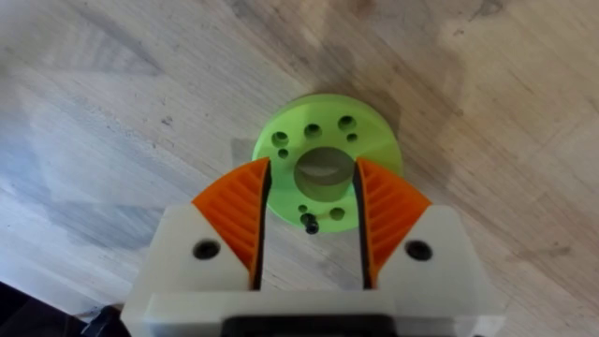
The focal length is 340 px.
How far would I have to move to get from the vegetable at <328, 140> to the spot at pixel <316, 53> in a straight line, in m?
0.050m
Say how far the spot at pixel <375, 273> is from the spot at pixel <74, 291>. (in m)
0.301m
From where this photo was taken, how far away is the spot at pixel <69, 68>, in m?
0.199m
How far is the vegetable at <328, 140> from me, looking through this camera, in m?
0.204m
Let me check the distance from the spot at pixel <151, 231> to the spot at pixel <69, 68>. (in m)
0.123m
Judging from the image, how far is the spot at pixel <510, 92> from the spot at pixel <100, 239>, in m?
0.297m
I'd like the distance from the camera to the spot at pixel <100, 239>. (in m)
0.265m
